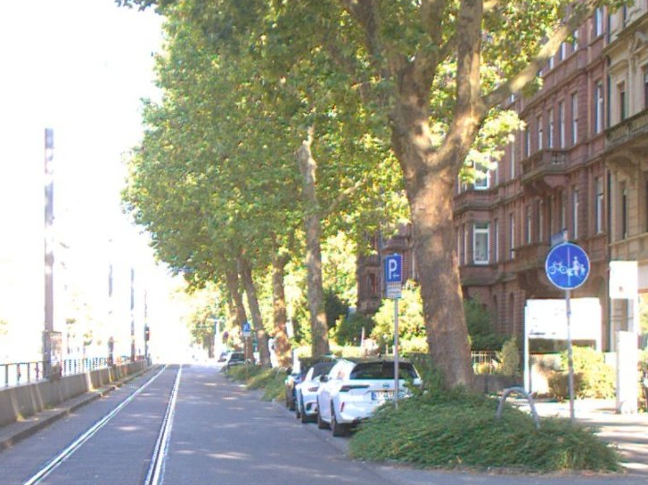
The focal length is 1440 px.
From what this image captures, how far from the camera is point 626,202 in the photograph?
177 ft

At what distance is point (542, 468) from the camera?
17.9 meters

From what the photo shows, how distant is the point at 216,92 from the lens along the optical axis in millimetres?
48901

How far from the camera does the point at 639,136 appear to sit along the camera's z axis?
48.6 meters

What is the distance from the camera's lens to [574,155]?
60.8 meters

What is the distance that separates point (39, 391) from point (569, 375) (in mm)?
14383

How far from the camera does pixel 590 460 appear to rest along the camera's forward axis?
1796cm

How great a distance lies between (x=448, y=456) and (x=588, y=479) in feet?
9.51

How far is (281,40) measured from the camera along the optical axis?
26441mm

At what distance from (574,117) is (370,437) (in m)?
41.8

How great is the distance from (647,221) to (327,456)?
109 ft

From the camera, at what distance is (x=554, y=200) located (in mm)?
63658

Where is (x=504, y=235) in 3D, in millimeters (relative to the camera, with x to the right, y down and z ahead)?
(9120, -306, 74326)

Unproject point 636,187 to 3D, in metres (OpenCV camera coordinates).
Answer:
(11.08, -1.84, 52.45)

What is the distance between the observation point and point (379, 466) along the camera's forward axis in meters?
19.6

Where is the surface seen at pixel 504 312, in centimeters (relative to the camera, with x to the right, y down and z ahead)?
(911, 344, 7406)

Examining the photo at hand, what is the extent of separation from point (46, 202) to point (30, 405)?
8.09 m
